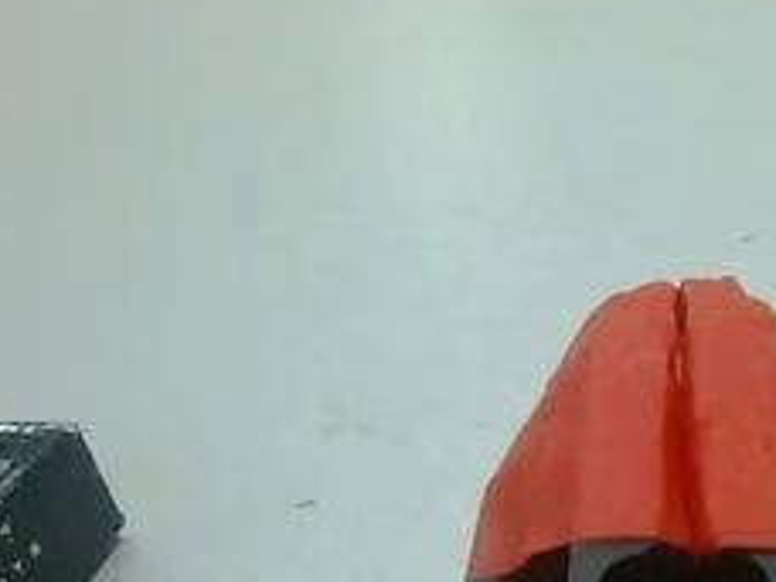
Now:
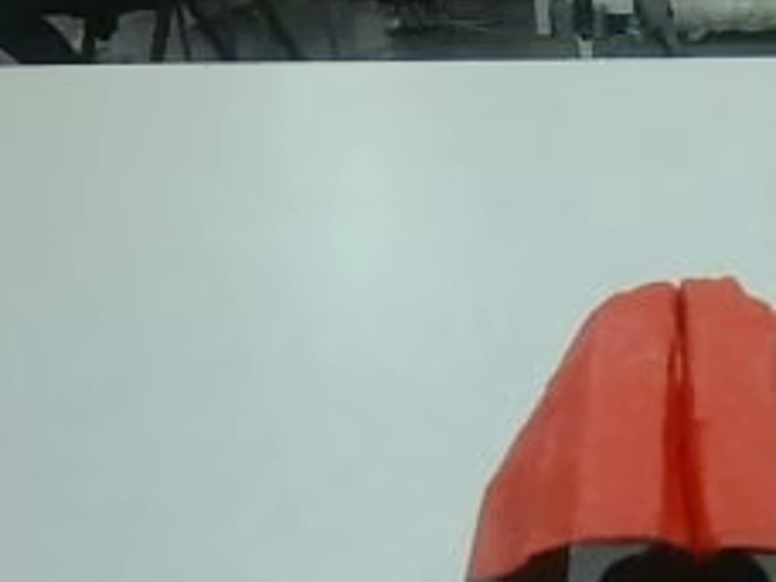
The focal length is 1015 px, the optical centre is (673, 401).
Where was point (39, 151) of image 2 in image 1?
[139, 4]
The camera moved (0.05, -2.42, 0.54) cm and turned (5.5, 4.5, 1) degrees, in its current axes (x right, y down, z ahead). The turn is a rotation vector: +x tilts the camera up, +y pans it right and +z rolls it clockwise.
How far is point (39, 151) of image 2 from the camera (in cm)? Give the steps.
Match in image 1: (139, 4)
Lens distortion: small
Without the rotation = (139, 4) rotated by (-5.5, -4.5, -1) degrees = (46, 107)
Disparity in y = 107 - 151 = -44 px
Pixels from centre = 107 - 401 = -294 px
Depth = (focal length * move down - pixels from centre * move ahead) / disparity = (1015 * (-2.42) - (-294) * 0.54) / (-44) = (-2456.3 - (-158.76)) / (-44) = -2297.54 / (-44) = 52.2 cm
